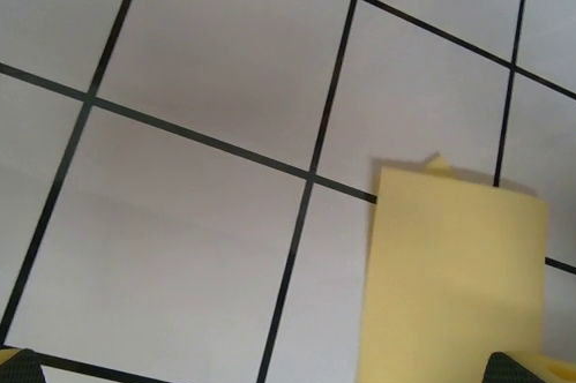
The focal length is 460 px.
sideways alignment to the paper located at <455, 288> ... 9.4cm to the right
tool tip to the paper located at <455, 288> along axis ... 11.0cm
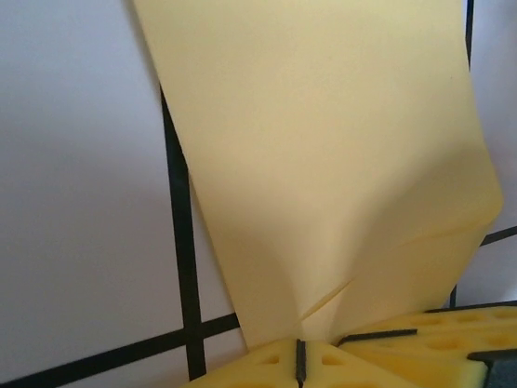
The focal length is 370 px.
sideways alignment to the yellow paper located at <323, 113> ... 0.5cm to the right
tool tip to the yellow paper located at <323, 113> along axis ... 2.4cm
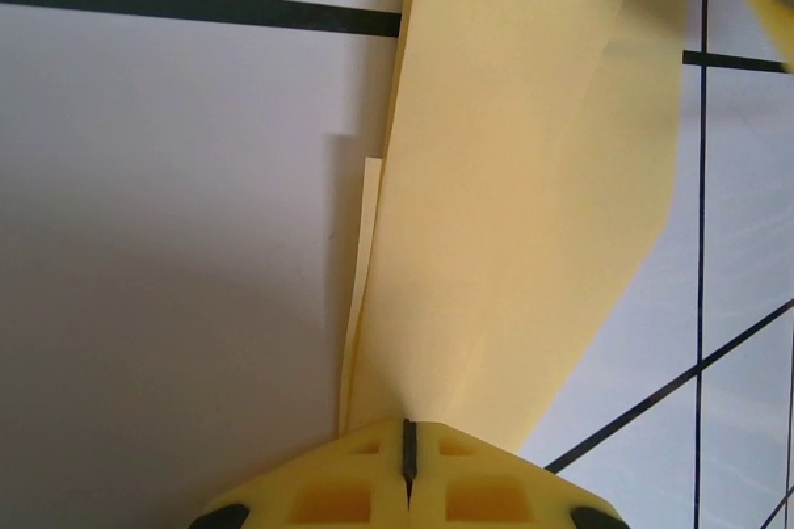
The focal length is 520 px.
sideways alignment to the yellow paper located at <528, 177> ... 2.5cm to the right
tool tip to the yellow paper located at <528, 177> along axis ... 3.7cm
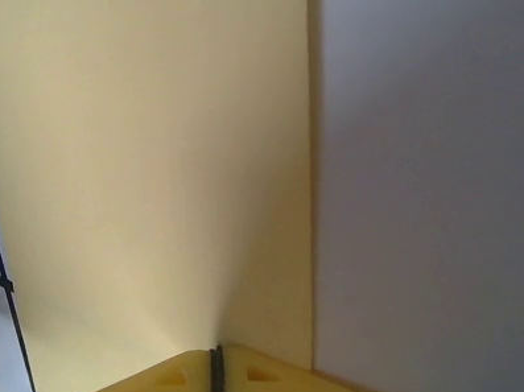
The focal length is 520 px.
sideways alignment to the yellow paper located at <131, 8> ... 1.4cm to the left
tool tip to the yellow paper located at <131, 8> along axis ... 1.9cm
